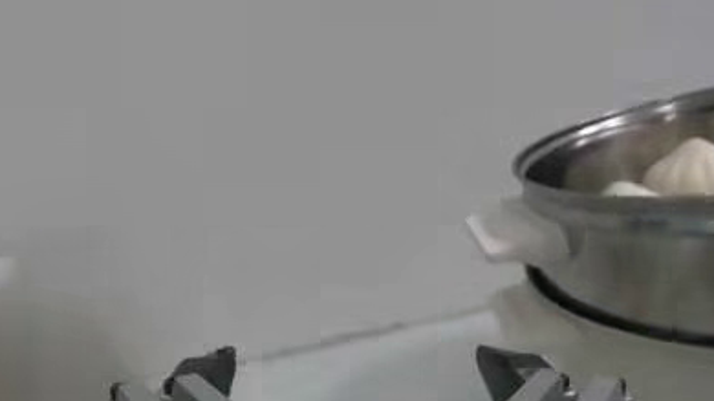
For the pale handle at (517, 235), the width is 5.5 centimeters.
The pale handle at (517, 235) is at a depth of 34.8 centimeters.
